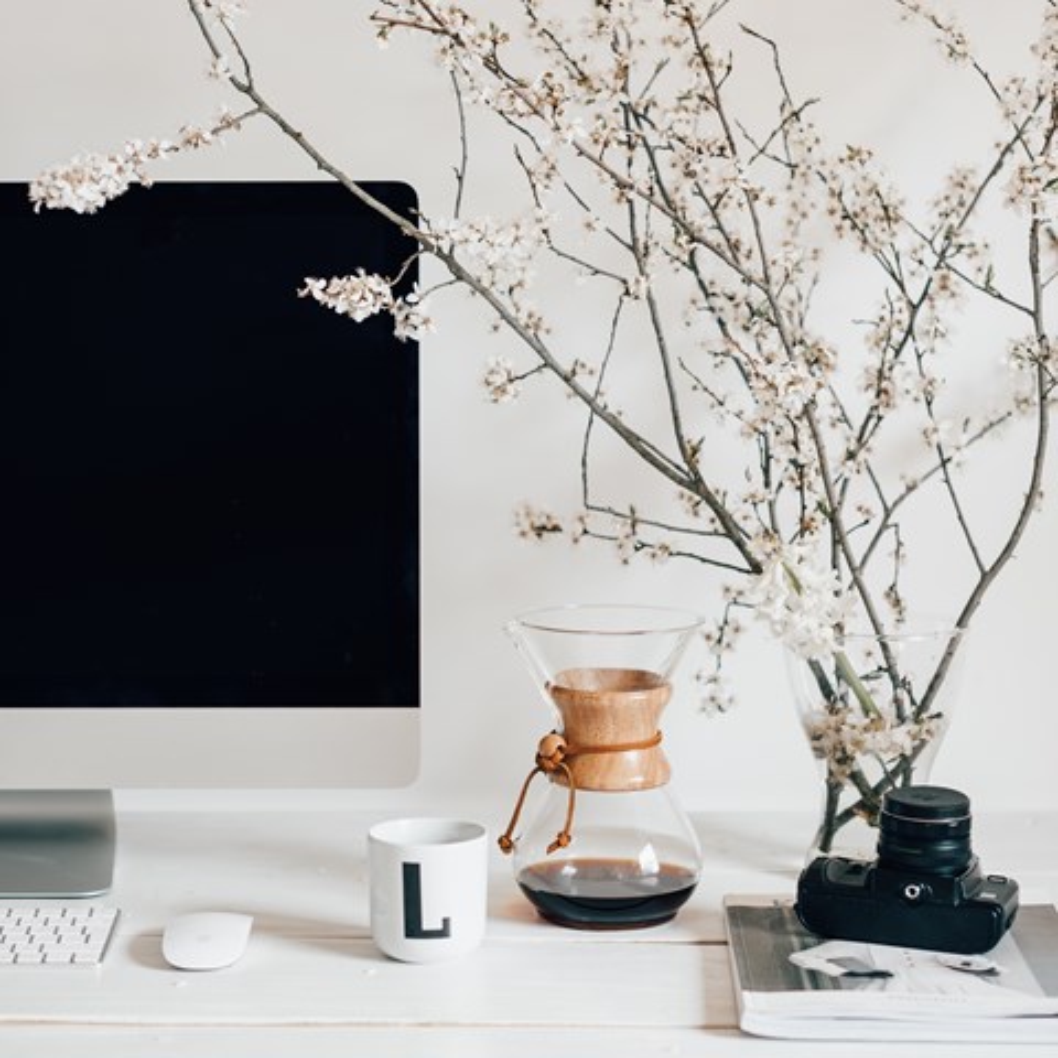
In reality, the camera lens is 0.2 feet wide.
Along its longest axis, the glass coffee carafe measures 0.7 feet.
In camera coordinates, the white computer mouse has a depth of 5.7 feet.
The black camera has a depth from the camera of 5.6 feet.
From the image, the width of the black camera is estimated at 0.5 feet.
